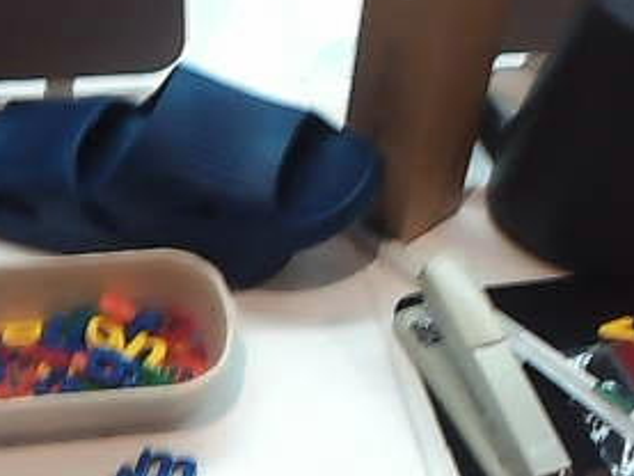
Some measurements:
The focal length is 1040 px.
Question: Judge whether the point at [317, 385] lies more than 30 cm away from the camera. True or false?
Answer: True.

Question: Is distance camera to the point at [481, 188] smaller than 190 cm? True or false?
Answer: True.

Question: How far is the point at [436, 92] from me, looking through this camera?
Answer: 65.0 cm.

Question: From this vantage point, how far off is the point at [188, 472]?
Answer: 57.1 cm.

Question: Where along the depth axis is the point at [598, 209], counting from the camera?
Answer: 68.9 cm.

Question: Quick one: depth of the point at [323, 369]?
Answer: 64.1 cm.

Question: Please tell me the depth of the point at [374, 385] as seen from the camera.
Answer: 63.3 cm.

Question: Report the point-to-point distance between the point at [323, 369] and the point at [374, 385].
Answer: 3.3 cm.

